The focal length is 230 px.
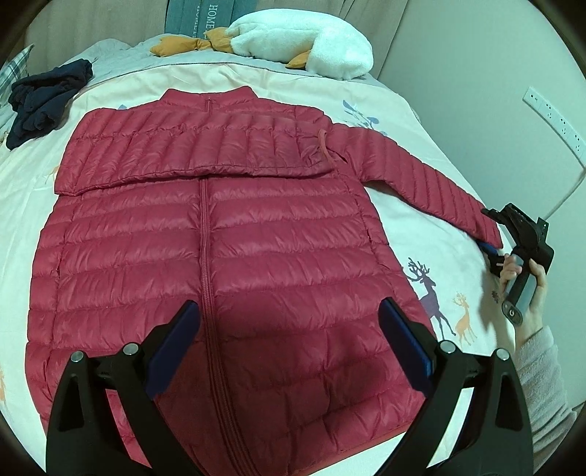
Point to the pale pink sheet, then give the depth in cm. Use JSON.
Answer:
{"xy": [421, 226], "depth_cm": 29.5}

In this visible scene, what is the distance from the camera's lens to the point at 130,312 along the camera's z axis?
12.5cm

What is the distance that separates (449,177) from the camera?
43.9 centimetres

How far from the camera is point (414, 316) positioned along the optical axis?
183mm

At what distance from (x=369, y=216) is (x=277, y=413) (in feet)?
0.71

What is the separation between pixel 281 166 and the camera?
0.25 metres

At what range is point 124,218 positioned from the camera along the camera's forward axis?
17.4 centimetres

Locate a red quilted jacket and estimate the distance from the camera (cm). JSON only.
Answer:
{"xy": [256, 237], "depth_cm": 19.4}

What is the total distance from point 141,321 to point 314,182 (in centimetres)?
22.6

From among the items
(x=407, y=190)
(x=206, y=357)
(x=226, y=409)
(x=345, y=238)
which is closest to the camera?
(x=226, y=409)

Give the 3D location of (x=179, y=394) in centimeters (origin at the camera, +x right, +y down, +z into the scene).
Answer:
(-6.4, 9.1, 9.6)

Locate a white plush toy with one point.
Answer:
[304, 41]

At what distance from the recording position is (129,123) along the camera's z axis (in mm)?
233

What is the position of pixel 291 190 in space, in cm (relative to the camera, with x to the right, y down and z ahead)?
(0.1, -5.2, 24.2)

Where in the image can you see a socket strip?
(553, 117)

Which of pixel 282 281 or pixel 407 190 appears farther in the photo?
pixel 407 190

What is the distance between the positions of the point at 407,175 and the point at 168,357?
0.38 metres

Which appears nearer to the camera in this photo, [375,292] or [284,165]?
[375,292]

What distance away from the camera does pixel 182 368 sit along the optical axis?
4.19 inches

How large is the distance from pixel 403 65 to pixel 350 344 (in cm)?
147.3

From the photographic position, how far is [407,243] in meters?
0.27
